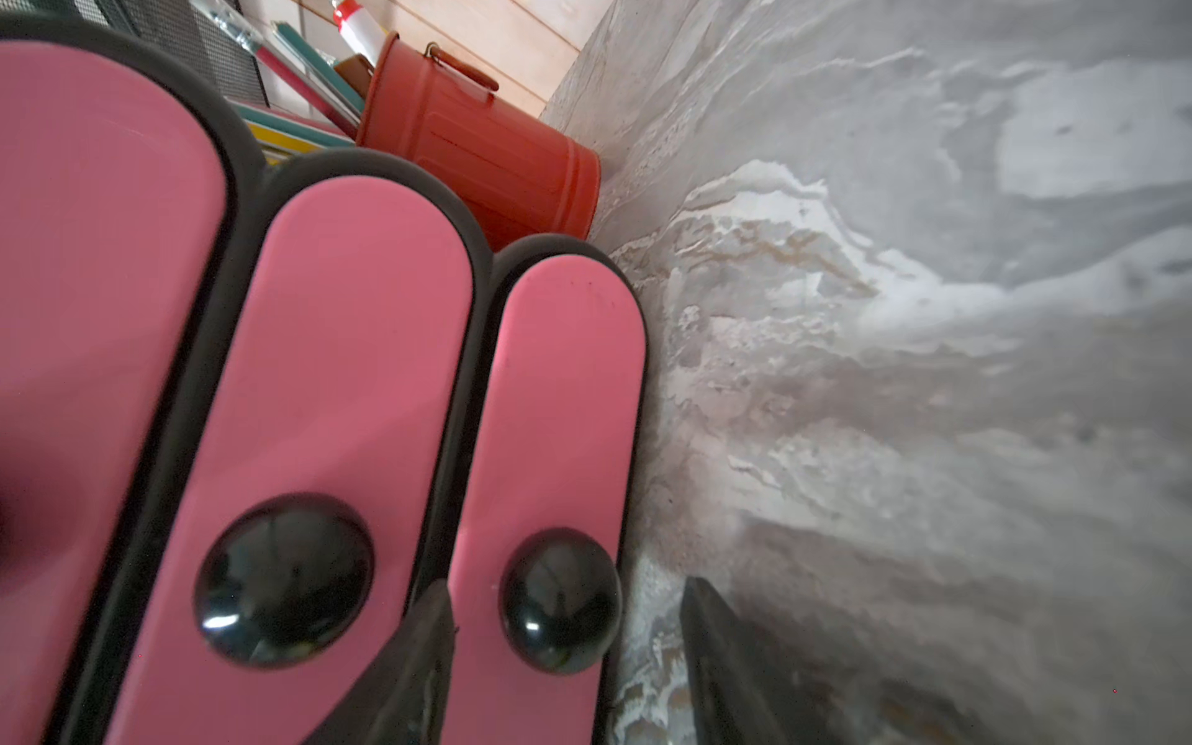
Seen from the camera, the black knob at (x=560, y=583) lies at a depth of 4 in.
